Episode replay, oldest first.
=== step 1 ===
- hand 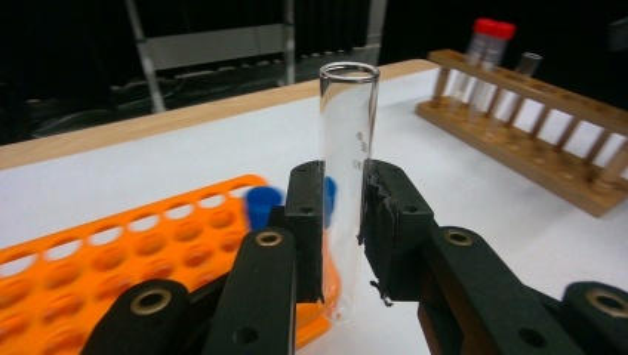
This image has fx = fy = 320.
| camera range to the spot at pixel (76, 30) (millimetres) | 1272 |
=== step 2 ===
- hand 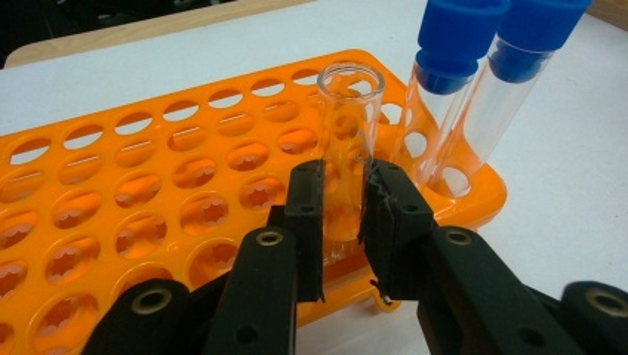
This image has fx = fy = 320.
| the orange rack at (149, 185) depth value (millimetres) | 130 |
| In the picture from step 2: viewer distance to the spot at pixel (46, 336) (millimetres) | 97 |
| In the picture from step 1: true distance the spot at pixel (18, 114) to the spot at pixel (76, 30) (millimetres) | 504 |
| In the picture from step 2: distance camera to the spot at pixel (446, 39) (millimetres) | 67 |
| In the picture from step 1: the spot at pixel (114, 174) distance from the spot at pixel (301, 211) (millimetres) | 314 |
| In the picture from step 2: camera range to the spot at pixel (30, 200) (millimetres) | 127 |
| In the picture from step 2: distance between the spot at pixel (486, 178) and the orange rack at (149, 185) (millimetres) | 134 |
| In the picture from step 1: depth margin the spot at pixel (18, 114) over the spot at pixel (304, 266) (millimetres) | 1344 |
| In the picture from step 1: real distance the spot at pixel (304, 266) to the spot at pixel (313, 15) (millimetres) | 2452 |
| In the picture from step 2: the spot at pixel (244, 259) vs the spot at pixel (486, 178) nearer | spot at pixel (244, 259) |
